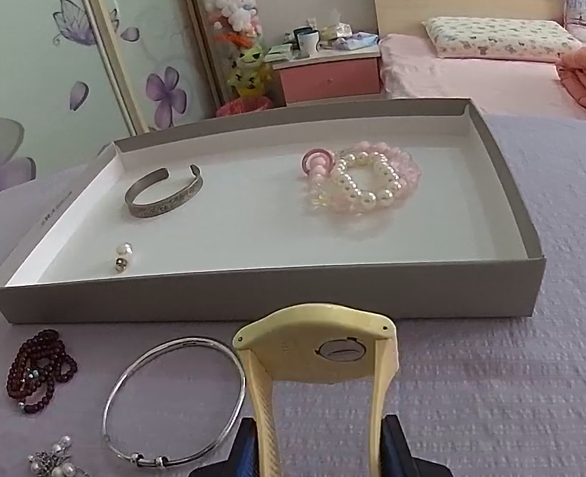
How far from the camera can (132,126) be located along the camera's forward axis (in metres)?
1.508

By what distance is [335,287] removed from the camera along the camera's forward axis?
0.600 ft

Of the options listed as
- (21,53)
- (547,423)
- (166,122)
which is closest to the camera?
(547,423)

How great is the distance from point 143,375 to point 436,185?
21.1 centimetres

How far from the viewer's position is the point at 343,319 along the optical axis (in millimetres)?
113

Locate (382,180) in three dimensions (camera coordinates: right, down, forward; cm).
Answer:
(5.4, -3.6, 26.0)

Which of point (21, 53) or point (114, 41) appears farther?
point (114, 41)

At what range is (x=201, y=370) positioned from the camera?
19.1 cm

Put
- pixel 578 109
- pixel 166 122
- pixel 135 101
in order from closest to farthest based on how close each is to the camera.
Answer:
pixel 578 109, pixel 135 101, pixel 166 122

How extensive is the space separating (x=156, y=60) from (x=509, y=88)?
4.430 feet

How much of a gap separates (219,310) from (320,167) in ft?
0.449

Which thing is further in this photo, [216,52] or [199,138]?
[216,52]

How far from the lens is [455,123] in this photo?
323 millimetres

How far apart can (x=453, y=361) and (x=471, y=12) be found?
2.113 m

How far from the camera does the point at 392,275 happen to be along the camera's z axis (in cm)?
17.3

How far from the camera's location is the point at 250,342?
0.118 meters

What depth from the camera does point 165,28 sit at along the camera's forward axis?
174.0cm

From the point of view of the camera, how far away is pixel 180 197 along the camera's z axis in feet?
1.046

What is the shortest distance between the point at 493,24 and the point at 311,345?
199.9 cm

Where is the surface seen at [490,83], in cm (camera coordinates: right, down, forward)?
(63.7, -54.1, 127.5)

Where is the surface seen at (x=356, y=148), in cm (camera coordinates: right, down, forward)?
(4.7, -6.8, 31.9)

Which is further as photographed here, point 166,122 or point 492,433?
point 166,122

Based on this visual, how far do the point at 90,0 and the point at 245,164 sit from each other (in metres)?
1.344
